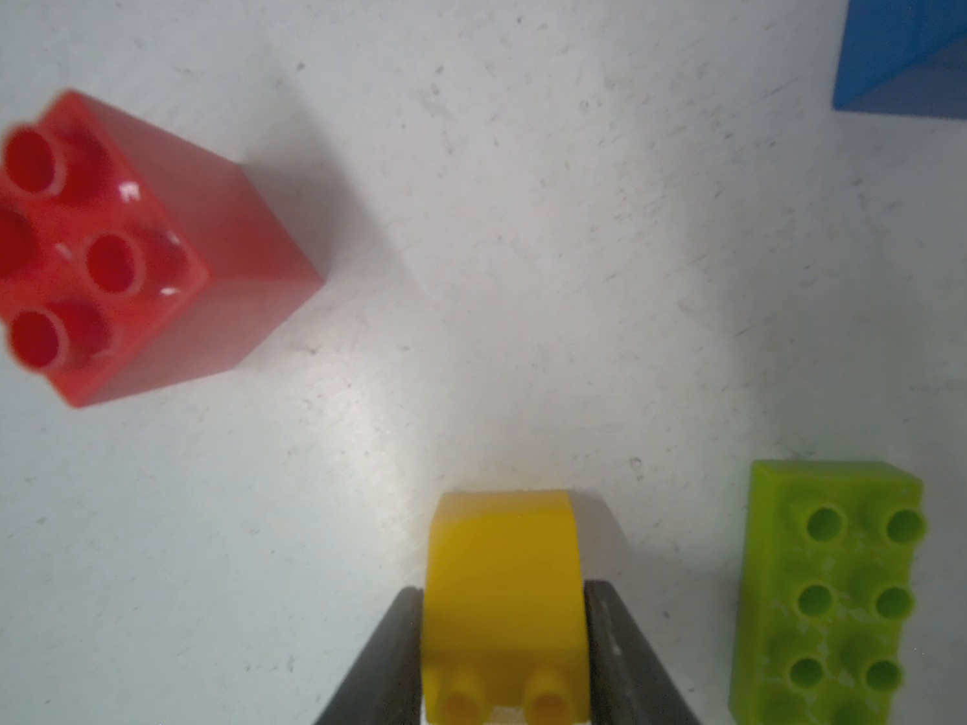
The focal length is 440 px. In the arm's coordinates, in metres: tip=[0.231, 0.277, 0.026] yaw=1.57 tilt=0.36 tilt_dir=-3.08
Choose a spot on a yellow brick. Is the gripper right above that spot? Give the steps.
Yellow brick: pixel (503, 645)
Spot straight below the gripper: (479, 597)
Gap right in the picture ≈ 0.004 m
Gap up in the picture ≈ 0.002 m
Picture right, in the arm's axes = (cos(yaw), sin(yaw)) = (cos(1.57), sin(1.57)) = (0.001, 1.000)
Picture up, in the arm's axes = (-sin(yaw), cos(yaw)) = (-1.000, 0.001)
Move = gap right × picture right + gap up × picture up = 0.004 × (0.001, 1.000) + 0.002 × (-1.000, 0.001) = (-0.002, 0.004) m
Target = tip + move = (0.231, 0.277) + (-0.002, 0.004) = (0.229, 0.281) m
Distance to move = √((-0.002)² + 0.004²) = 0.004 m
Lined up (within 0.02 m)? 0.004 < 0.02, so yes
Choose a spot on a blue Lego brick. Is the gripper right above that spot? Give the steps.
Blue Lego brick: pixel (957, 16)
Spot straight below the gripper: (479, 597)
Gap right in the picture ≈ 0.069 m
Gap up in the picture ≈ 0.100 m
Picture right, in the arm's axes = (cos(yaw), sin(yaw)) = (cos(1.57), sin(1.57)) = (0.001, 1.000)
Picture up, in the arm's axes = (-sin(yaw), cos(yaw)) = (-1.000, 0.001)
Move = gap right × picture right + gap up × picture up = 0.069 × (0.001, 1.000) + 0.100 × (-1.000, 0.001) = (-0.100, 0.069) m
Target = tip + move = (0.231, 0.277) + (-0.100, 0.069) = (0.131, 0.346) m
Distance to move = √((-0.100)² + 0.069²) = 0.121 m
Lined up (within 0.02 m)? 0.121 ≥ 0.02, so no
